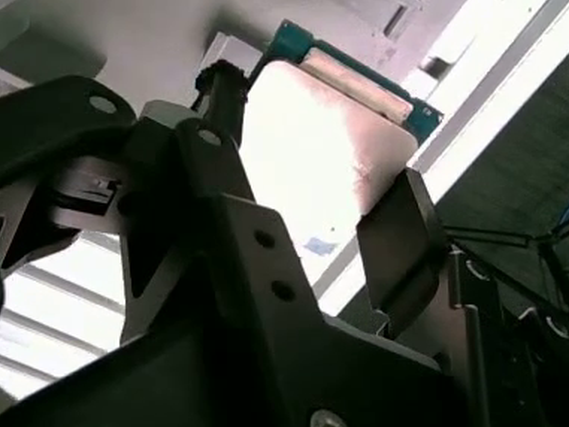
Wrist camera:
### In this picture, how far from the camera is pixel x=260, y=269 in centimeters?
8.4cm

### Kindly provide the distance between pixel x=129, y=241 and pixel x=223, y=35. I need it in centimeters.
12.9cm

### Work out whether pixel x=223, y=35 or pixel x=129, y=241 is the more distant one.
Pixel x=223, y=35

